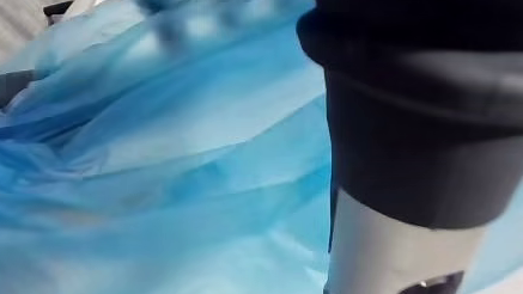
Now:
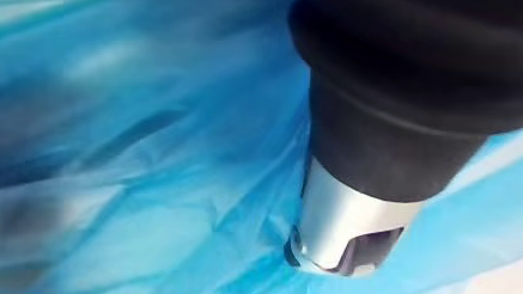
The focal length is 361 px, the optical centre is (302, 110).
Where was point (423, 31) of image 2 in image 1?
on the gripper
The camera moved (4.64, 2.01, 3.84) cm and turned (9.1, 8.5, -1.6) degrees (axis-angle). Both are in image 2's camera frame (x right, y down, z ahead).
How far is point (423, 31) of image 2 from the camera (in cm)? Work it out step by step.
Same point in image 1: it moves with the camera, so can't triangulate
Estimated depth ≈ 10.1 cm
